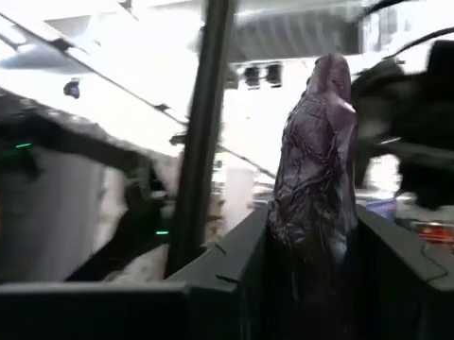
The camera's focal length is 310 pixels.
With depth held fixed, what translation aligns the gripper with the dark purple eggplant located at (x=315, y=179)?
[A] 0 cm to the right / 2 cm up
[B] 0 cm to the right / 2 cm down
[A]
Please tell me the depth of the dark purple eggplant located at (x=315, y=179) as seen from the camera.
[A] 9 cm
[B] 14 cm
[A]
